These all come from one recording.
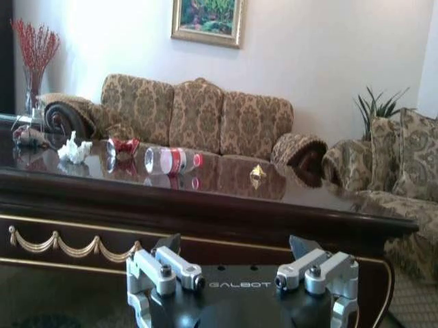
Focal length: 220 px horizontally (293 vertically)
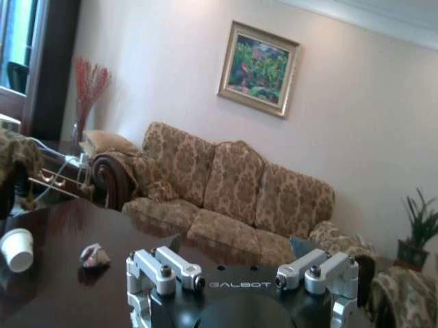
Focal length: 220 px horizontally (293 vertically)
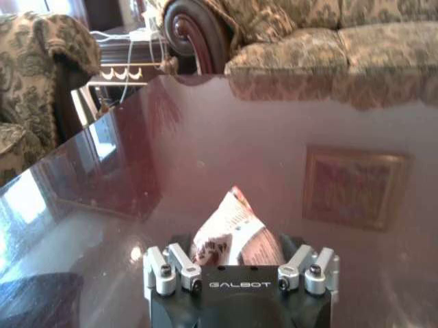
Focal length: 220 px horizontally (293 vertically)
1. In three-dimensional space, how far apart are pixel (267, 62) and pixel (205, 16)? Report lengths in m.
0.33 metres
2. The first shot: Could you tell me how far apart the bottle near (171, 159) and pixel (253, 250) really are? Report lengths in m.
0.31 metres
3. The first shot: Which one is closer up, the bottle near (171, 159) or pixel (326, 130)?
the bottle near (171, 159)
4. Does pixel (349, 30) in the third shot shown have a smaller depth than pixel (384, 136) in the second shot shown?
yep
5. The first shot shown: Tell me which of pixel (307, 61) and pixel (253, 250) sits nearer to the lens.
pixel (253, 250)
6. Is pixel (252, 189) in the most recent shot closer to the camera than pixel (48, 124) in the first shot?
yep
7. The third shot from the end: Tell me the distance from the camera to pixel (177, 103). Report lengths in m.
2.36 metres
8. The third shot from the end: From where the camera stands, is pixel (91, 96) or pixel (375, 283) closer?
pixel (375, 283)
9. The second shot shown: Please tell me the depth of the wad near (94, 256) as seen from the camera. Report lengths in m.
0.79 metres
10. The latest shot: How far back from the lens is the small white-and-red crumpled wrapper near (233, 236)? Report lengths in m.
0.19 metres
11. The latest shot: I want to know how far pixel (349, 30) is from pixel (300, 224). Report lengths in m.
1.27 metres
